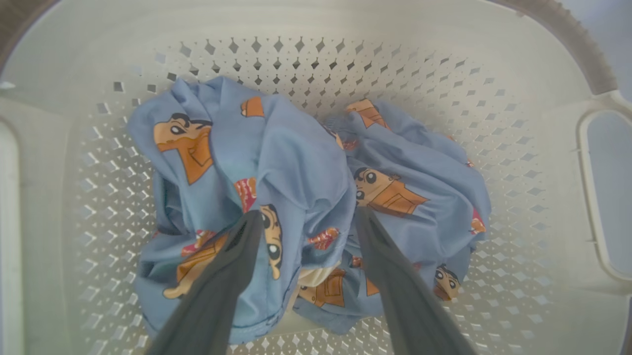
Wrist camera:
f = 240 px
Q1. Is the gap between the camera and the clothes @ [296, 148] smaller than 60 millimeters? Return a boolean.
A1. false

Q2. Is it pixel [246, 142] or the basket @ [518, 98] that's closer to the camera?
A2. pixel [246, 142]

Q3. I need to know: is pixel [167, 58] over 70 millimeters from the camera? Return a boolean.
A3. true

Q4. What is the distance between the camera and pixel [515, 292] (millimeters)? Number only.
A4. 173

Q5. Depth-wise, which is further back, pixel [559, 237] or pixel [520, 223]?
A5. pixel [520, 223]

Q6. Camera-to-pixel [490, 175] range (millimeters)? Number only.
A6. 191

